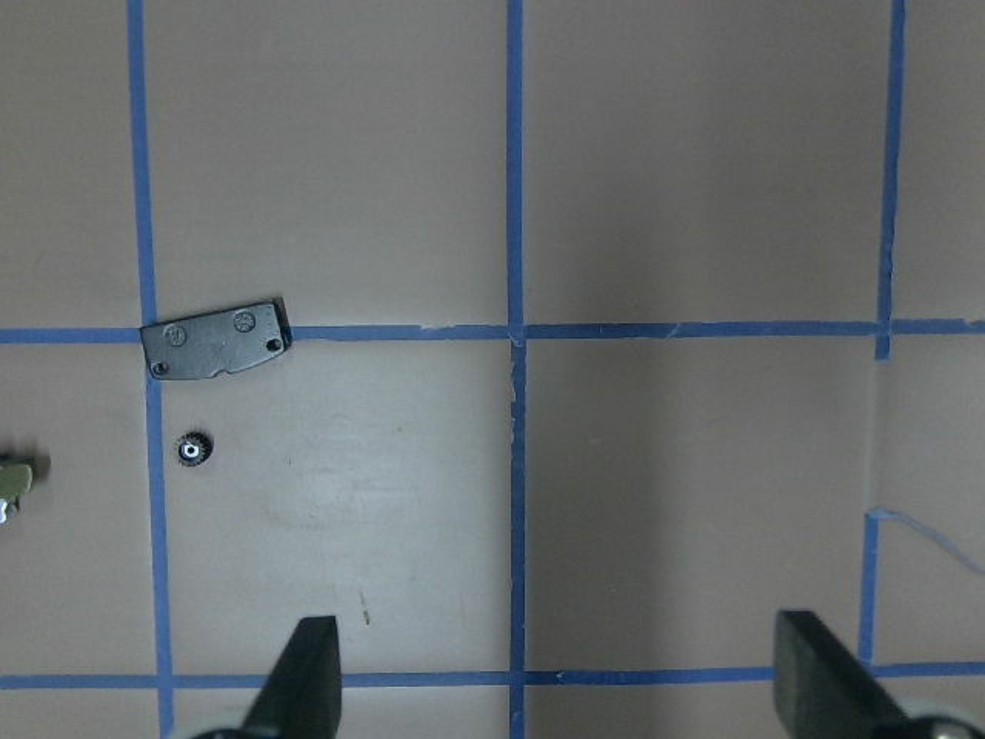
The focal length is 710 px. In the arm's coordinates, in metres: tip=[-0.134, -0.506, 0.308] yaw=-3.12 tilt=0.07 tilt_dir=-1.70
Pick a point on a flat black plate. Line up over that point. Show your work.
Flat black plate: at (217, 337)
Going straight down, the gripper lands at: (515, 435)
Offset right in the picture ≈ -0.190 m
Offset up in the picture ≈ 0.070 m
Picture right, in the arm's axes = (cos(yaw), sin(yaw)) = (cos(-3.12), sin(-3.12)) = (-1.000, -0.022)
Picture up, in the arm's axes = (-sin(yaw), cos(yaw)) = (0.022, -1.000)
Move = offset right × picture right + offset up × picture up = -0.190 × (-1.000, -0.022) + 0.070 × (0.022, -1.000) = (0.192, -0.066) m
Target = tip + move = (-0.134, -0.506) + (0.192, -0.066) = (0.058, -0.572) m
Distance to move = √(0.192² + (-0.066)²) = 0.203 m
Already lined up (within 0.02 m)? 0.203 ≥ 0.02, so no
